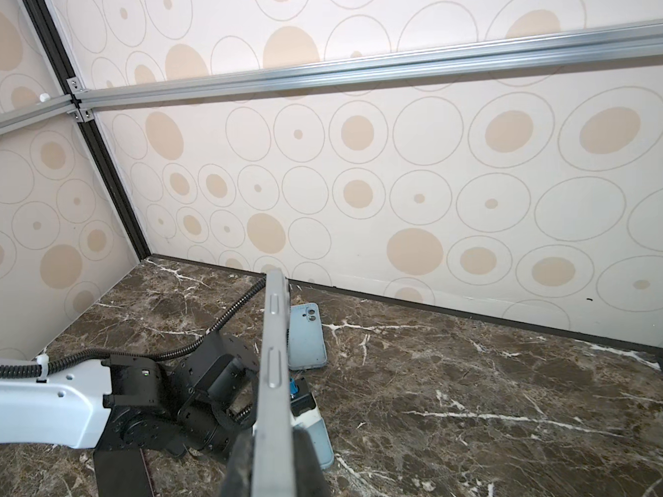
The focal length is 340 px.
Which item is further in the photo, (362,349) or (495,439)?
(362,349)

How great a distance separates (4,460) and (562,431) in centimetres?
86.7

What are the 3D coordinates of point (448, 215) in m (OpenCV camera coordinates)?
(0.200, -0.053, 0.644)

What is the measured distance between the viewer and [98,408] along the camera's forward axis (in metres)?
0.260

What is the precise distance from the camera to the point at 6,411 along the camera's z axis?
21.7cm

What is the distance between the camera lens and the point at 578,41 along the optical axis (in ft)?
1.479

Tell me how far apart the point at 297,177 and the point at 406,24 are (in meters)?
0.298

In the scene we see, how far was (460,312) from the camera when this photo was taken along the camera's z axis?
704 millimetres

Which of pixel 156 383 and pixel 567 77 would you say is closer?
pixel 156 383

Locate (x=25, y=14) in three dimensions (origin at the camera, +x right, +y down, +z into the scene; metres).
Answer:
(-0.638, -0.459, 0.611)

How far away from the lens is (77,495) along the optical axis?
431 mm

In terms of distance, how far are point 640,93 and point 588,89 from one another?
0.051m

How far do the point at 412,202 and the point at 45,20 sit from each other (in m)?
0.836

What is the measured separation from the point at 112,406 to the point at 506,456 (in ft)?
1.637

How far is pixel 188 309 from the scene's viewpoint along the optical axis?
2.405 ft

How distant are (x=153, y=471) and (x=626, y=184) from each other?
0.784 meters

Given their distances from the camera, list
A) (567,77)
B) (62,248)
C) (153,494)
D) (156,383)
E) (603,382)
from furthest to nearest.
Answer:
(62,248), (603,382), (567,77), (153,494), (156,383)

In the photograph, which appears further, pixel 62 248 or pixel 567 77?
pixel 62 248

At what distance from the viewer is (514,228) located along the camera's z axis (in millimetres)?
622

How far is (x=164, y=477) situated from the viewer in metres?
0.454

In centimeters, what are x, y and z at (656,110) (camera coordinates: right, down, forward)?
(38.9, -15.8, 49.1)

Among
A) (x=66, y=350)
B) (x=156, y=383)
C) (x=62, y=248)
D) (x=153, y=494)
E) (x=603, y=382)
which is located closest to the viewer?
(x=156, y=383)

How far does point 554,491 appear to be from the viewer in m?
0.460
